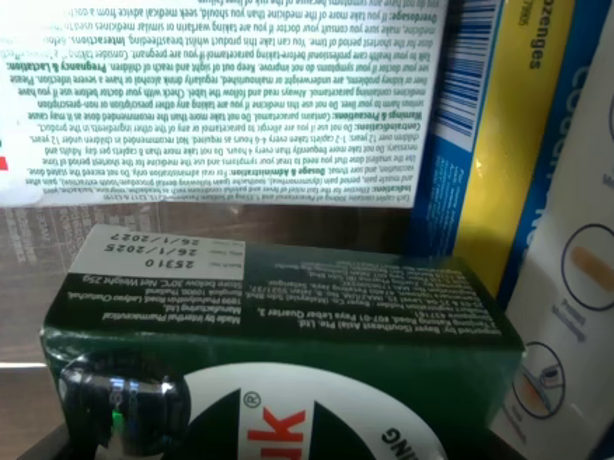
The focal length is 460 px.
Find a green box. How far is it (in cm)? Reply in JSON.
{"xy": [282, 323], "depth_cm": 6.4}
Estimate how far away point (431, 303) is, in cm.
7.1
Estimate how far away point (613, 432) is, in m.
0.077
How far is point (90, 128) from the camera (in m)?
0.090
